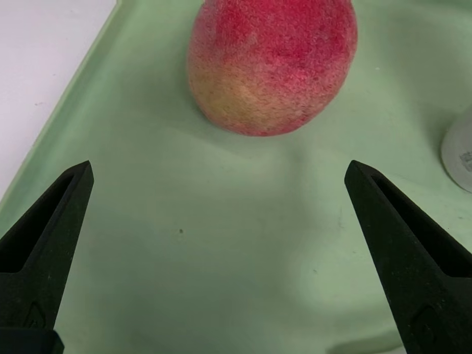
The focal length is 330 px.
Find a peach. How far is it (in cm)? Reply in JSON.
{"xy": [274, 46], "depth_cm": 11.6}
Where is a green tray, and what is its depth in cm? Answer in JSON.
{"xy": [224, 275], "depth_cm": 16.4}
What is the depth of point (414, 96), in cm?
17.7
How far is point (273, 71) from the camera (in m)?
0.121
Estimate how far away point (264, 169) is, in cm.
17.4
